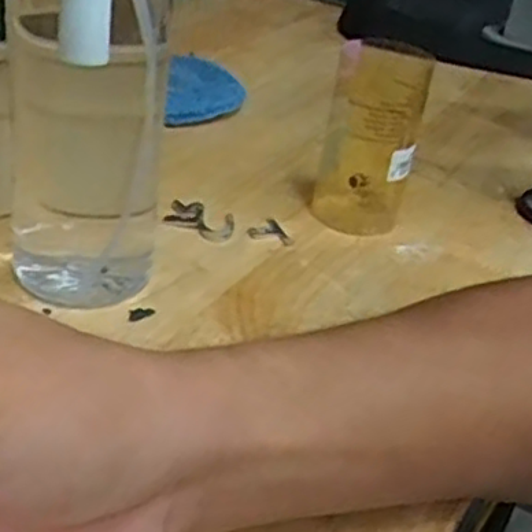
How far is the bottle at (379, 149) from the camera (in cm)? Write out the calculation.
Endpoints: (391, 41), (348, 233)
Actual size ≈ 11.2 cm
Size in the image = √((391 - 348)² + (233 - 41)²) = 197 px
Focal length ≈ 840 px
Distance from the camera = focal length · actual size / size in the image = 840 · 11.2 / 197 = 47.8 cm
